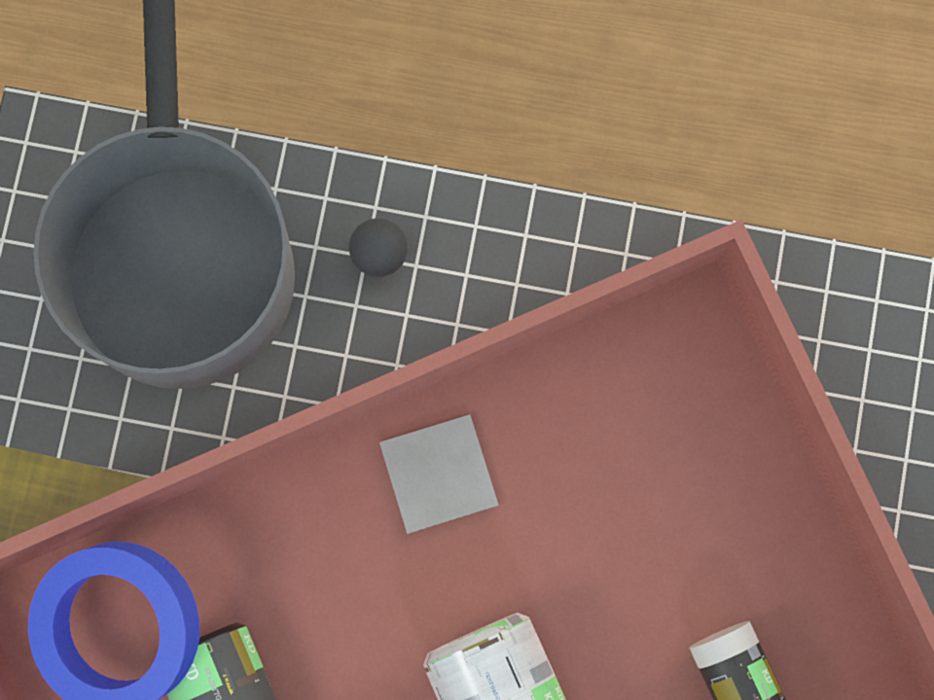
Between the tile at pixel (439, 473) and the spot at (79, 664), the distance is 27.8 cm.
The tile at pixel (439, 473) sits 114.6 cm from the camera.
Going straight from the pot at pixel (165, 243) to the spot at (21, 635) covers 29.7 cm.
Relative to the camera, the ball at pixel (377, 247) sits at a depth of 113.8 cm.
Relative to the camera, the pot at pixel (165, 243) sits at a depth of 117.4 cm.
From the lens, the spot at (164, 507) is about 114.4 cm away.
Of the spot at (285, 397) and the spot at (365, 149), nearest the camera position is the spot at (285, 397).
